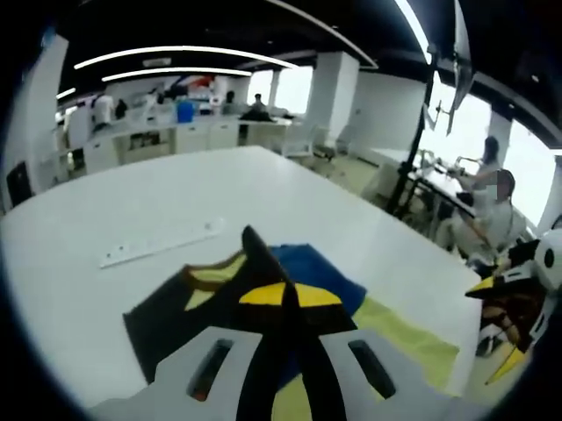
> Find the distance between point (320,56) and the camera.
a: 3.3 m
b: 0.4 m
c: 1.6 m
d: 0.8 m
a
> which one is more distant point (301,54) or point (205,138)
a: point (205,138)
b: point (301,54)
b
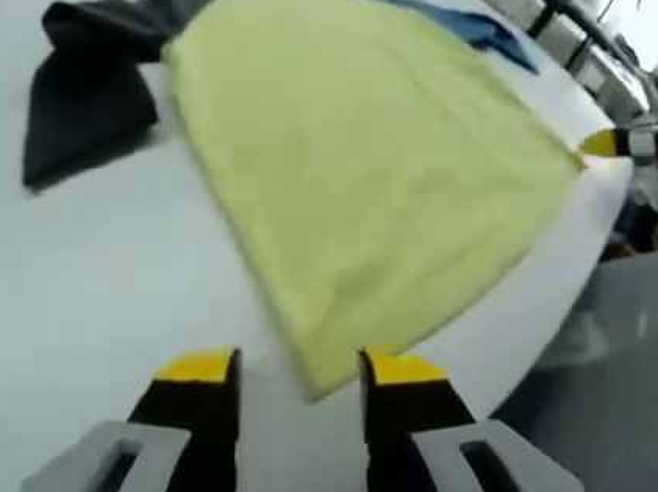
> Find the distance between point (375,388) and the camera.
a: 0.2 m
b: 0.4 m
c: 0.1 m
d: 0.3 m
c
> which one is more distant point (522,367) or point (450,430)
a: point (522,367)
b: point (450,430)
a
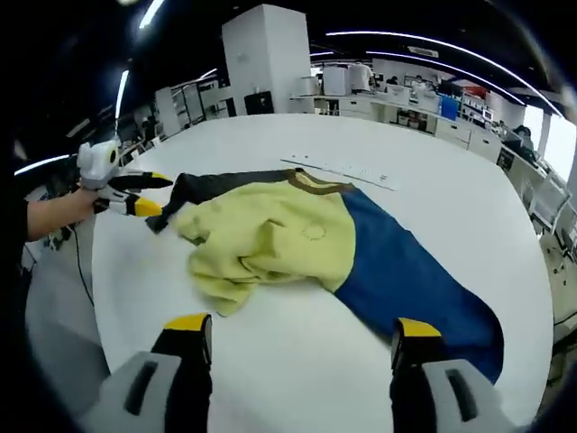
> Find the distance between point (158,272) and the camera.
0.2 m.
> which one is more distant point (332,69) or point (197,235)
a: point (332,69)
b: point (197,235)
a
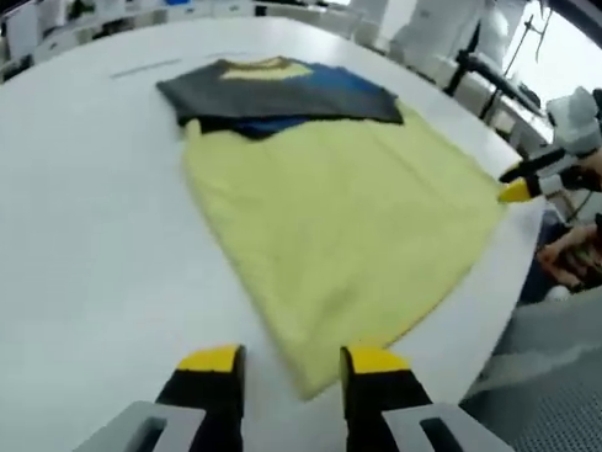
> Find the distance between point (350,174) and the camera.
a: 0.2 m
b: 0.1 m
a
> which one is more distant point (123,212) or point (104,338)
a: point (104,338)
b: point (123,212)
b
